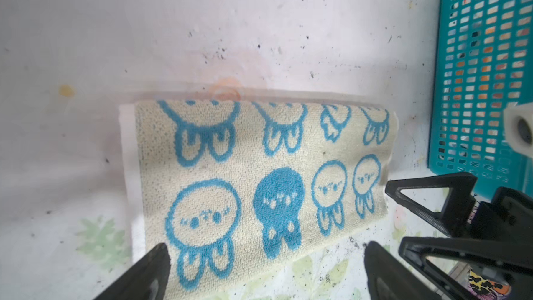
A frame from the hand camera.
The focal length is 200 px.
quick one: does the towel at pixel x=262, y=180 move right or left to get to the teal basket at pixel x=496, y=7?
right
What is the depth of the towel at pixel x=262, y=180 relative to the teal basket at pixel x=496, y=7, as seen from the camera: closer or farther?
closer
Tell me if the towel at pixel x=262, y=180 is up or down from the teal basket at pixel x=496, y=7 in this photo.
down
